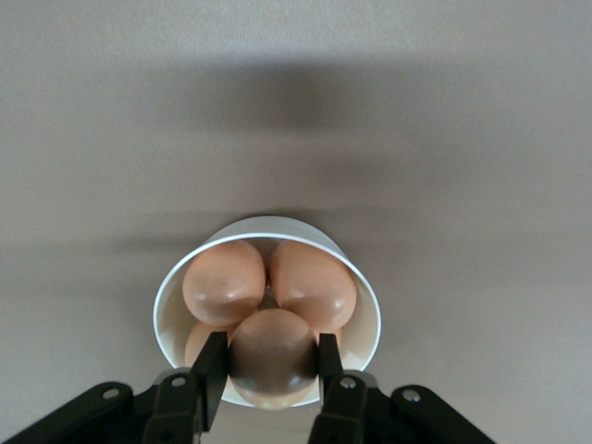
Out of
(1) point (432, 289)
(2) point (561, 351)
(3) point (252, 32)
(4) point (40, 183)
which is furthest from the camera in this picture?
(2) point (561, 351)

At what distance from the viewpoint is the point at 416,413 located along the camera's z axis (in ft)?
0.33

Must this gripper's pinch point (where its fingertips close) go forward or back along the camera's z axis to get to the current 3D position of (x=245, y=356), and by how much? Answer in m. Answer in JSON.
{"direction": "back", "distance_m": 0.020}

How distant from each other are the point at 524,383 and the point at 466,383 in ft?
0.15

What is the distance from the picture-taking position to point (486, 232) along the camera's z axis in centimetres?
21.7

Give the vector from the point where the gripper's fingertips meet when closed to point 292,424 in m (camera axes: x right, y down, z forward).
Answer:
(0.006, 0.106, 0.129)

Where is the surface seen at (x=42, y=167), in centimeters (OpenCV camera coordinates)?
(-14.2, -3.1, 19.6)

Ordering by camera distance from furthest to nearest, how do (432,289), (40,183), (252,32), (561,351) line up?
1. (561,351)
2. (432,289)
3. (40,183)
4. (252,32)

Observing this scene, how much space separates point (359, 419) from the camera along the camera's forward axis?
0.313ft

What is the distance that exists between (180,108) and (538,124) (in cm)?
18.9

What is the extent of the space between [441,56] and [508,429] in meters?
0.30

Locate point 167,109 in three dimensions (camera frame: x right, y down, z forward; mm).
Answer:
(-67, -59, 184)

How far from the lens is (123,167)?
197 mm

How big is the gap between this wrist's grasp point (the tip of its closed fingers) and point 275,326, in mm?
23

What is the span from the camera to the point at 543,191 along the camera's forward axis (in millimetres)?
206

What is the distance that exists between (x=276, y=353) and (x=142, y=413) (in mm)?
51

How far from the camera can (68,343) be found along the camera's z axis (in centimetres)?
25.2

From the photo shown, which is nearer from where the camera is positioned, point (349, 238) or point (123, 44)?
point (123, 44)

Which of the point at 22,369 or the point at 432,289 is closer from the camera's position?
the point at 432,289

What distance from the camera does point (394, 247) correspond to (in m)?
0.22

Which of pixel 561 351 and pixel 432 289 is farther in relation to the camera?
pixel 561 351

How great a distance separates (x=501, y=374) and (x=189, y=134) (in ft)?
0.92

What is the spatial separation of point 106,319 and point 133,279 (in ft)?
0.14

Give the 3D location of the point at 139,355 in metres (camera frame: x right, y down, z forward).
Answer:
(-0.115, 0.096, 0.258)

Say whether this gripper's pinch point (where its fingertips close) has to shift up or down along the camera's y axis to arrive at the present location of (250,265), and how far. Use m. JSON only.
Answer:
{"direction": "up", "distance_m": 0.039}

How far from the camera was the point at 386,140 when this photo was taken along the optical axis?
0.630 feet

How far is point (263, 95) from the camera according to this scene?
181 millimetres
